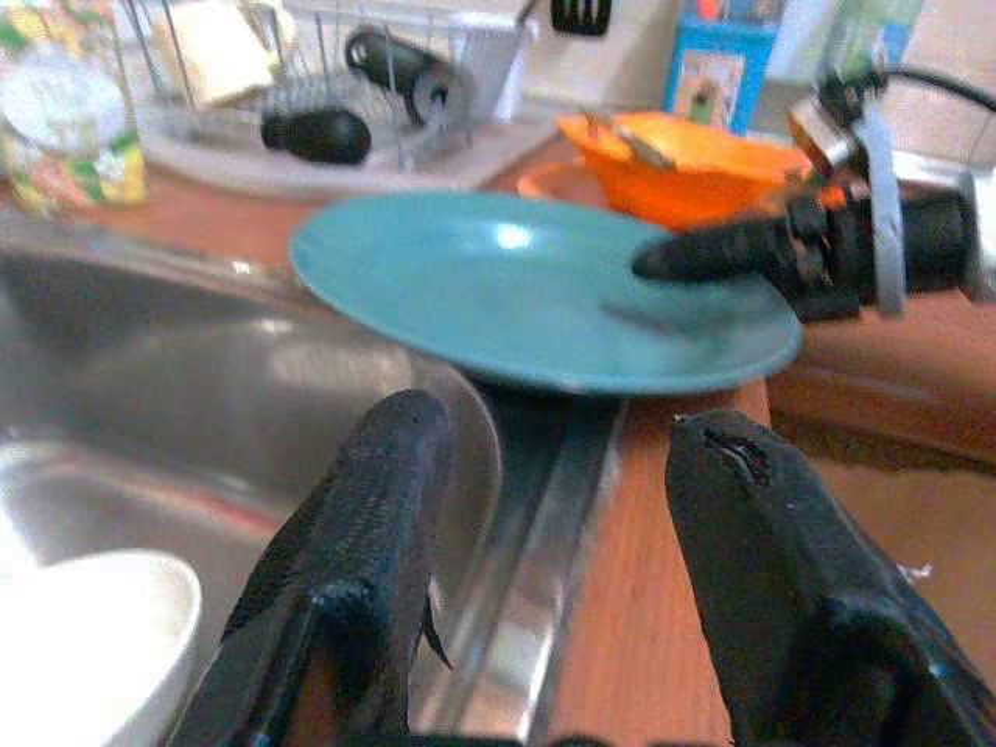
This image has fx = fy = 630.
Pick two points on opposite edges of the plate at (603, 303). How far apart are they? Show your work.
Physical size ≈ 21.2 cm
Endpoints: (290, 254), (800, 335)
Size in pixels = √((800 − 290)² + (335 − 254)²) = 516 px
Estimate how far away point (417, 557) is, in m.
0.07
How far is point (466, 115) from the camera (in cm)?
62.8
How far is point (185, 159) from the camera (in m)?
0.47
